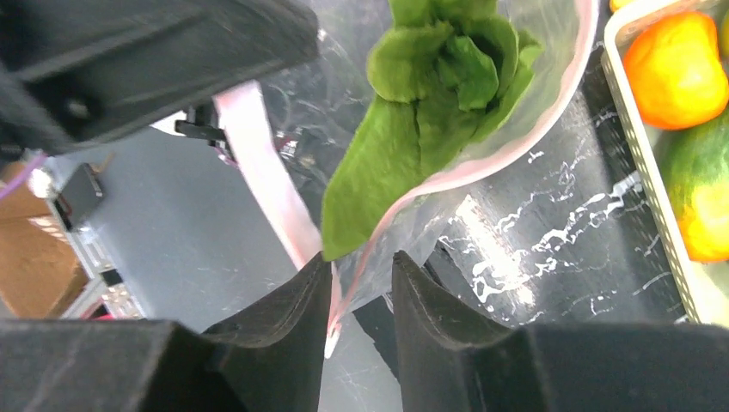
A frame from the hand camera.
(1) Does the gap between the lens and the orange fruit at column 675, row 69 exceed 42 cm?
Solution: no
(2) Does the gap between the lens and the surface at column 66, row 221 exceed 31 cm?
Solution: yes
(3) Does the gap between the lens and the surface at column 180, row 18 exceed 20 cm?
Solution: no
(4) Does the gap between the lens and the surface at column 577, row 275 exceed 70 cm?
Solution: no
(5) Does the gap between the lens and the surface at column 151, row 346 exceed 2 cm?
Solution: yes
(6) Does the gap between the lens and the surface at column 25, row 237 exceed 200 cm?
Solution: no
